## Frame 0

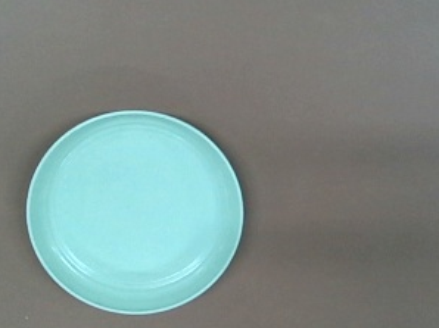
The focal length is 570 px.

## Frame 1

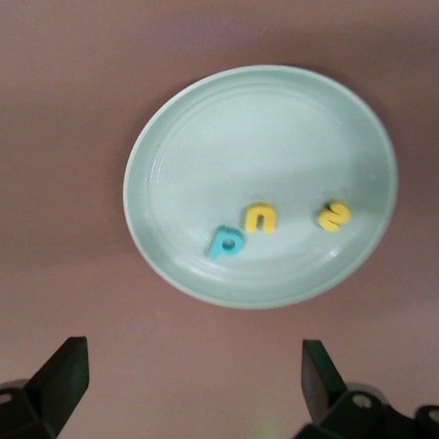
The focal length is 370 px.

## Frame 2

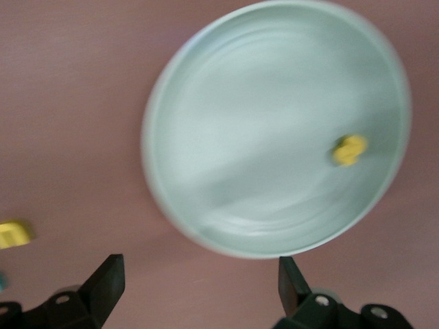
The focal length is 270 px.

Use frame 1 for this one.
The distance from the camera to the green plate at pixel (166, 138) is twenty-six centimetres.
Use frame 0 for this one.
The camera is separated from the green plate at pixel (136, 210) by fifty-five centimetres.
